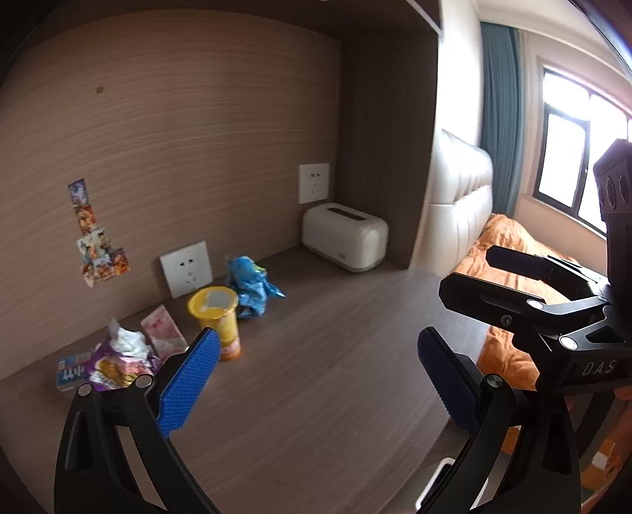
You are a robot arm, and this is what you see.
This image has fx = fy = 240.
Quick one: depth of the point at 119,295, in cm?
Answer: 30 centimetres
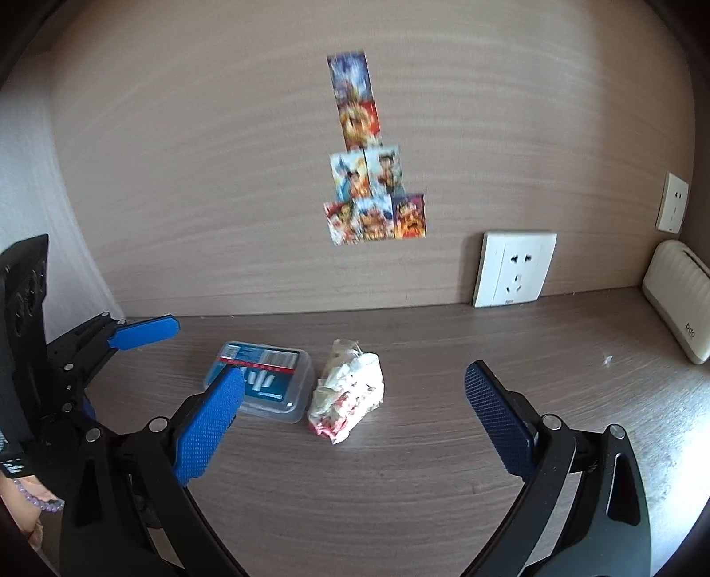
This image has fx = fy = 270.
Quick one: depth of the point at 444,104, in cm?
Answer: 16 centimetres
